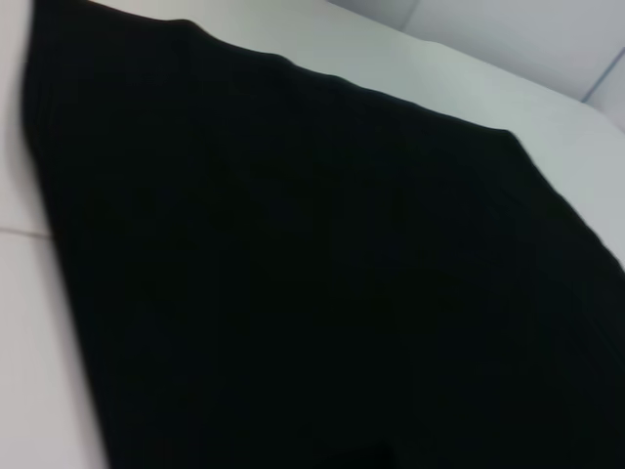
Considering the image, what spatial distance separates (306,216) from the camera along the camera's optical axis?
38.8cm

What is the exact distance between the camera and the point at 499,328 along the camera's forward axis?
0.390 m

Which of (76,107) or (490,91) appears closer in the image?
(76,107)

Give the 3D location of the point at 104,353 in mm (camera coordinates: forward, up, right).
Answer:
(245, -47, -82)

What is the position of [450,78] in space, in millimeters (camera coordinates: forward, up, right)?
(793, 212, 192)

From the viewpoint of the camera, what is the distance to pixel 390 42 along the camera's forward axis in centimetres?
79.7

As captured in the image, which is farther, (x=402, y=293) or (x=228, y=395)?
(x=402, y=293)

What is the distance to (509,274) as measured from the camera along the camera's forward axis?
45.1 centimetres

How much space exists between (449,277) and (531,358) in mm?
72

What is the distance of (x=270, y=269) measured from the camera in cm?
33.2

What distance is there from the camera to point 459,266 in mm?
428

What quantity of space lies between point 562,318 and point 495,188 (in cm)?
16.4

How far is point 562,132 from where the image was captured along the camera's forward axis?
2.754ft

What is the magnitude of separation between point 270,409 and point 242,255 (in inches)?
3.81

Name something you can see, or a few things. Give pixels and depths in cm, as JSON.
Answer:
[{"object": "black shirt", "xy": [312, 293], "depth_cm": 33.3}]

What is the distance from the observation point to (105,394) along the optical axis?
0.232 meters

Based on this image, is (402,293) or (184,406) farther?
(402,293)

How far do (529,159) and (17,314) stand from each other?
1.838ft
